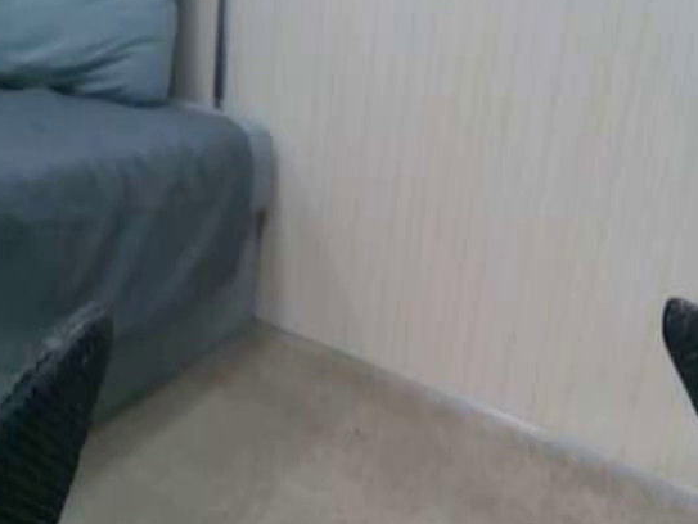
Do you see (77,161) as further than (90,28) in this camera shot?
No

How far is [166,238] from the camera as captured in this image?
0.84m

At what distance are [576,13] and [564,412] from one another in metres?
0.44

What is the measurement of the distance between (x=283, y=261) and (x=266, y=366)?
0.17m

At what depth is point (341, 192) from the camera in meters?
1.07

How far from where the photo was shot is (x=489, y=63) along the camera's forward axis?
3.056 feet

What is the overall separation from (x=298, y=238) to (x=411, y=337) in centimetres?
24.1

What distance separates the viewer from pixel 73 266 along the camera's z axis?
67.9 centimetres

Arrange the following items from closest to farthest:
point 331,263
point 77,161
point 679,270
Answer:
point 77,161 → point 679,270 → point 331,263

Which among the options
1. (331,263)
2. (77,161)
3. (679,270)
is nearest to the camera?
(77,161)

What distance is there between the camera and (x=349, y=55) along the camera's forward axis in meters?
1.02

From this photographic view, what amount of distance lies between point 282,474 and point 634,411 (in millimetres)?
527

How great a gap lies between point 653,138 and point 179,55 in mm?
798

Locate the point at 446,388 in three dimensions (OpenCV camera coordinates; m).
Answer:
(0.163, 0.161, 1.051)

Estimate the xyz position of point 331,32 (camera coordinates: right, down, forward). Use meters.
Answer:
(-0.030, -0.275, 1.029)

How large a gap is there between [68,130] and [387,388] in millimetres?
568

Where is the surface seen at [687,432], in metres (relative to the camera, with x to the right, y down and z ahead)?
(0.488, 0.186, 0.904)

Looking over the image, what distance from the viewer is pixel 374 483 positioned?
821 millimetres

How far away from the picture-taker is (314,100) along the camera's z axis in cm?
106.2

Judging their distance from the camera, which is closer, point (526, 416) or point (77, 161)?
point (77, 161)

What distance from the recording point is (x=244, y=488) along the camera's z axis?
30.07 inches

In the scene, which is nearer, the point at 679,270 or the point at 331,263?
the point at 679,270

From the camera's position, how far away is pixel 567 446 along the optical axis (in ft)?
3.23
